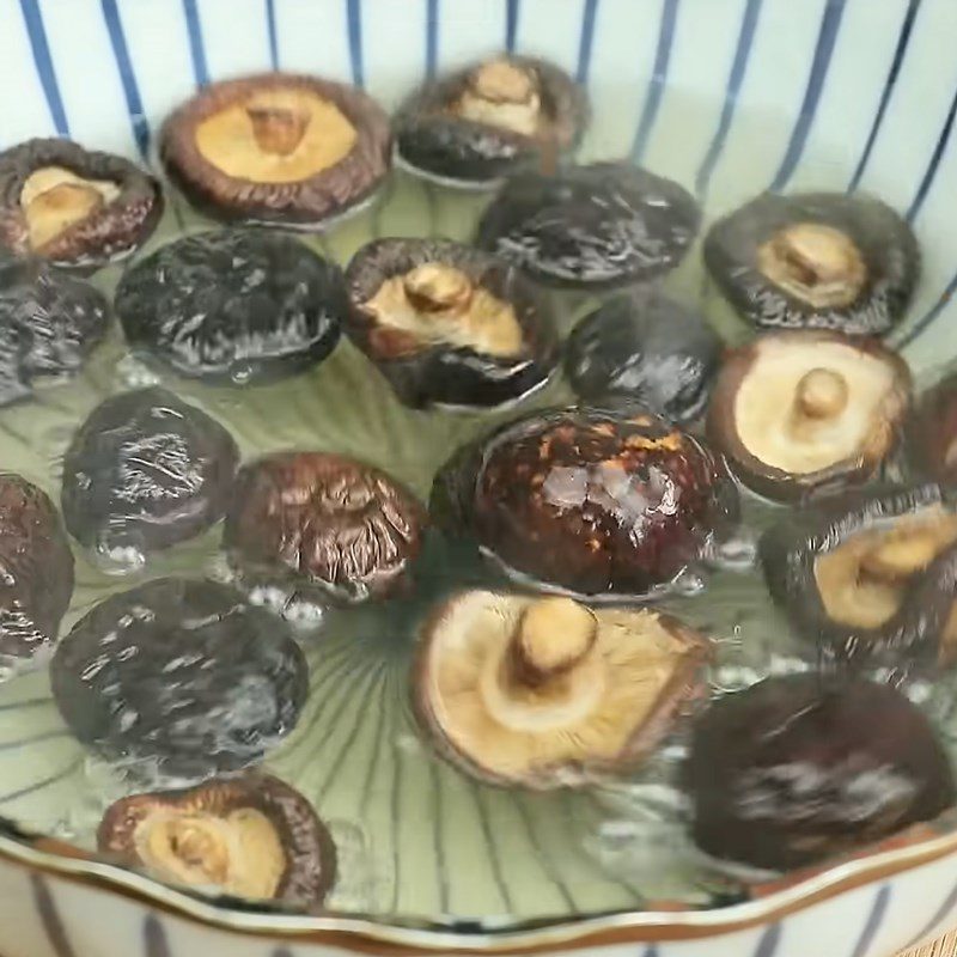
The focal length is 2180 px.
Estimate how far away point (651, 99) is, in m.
0.431
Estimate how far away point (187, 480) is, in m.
0.341
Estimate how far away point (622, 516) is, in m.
0.325
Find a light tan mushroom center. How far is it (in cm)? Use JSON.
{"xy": [276, 136], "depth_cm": 39.6}
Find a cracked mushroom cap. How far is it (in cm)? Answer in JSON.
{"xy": [552, 687], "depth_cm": 31.5}
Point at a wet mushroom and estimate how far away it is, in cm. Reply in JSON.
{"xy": [589, 501], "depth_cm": 32.4}
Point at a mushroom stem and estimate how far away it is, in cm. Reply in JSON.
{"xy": [550, 640], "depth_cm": 30.5}
